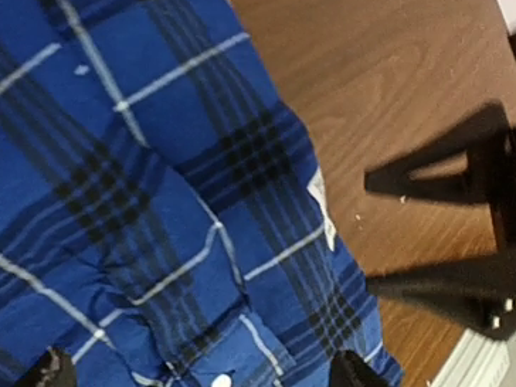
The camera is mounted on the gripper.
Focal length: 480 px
Input: If the camera turned toward the shirt seen at <37, 146> and badly overshot, from which edge of the view would the shirt seen at <37, 146> leave, left or right?
Output: right
Input: To get the shirt seen at <37, 146> centred in the shot as soon as possible, should the camera turn left or right?
Output: left
